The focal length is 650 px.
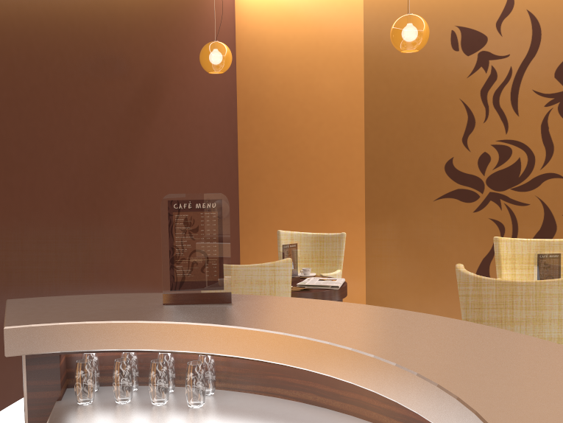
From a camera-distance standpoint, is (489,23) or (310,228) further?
(310,228)

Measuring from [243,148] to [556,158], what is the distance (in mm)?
3227

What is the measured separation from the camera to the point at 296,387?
7.18 feet

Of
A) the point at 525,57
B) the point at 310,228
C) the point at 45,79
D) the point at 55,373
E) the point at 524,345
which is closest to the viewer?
the point at 524,345

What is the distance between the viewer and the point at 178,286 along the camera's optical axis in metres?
2.44

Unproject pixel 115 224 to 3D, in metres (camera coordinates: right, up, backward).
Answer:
(-1.41, -0.11, -5.47)

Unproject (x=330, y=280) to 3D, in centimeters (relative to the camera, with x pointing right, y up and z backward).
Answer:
(39, -55, -526)

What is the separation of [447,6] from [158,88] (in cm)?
283

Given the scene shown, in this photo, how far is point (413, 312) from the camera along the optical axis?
7.38 ft

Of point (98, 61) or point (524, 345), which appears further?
point (98, 61)

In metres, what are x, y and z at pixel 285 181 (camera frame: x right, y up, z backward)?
(0.04, 0.33, -7.15)

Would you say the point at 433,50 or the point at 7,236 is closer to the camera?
the point at 7,236

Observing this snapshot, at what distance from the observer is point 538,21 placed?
19.3ft

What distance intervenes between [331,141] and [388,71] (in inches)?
35.6

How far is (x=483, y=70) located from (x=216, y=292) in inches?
179

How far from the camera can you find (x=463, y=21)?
6.18 metres

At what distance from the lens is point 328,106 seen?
6860mm

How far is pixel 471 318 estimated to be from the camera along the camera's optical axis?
3788 millimetres

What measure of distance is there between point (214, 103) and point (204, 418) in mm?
5263

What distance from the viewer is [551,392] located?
1.44 meters

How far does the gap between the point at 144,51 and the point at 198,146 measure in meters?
1.21

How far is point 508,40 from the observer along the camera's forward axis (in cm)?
601

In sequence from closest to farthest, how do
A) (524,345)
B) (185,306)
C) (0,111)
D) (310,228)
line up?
(524,345) → (185,306) → (0,111) → (310,228)
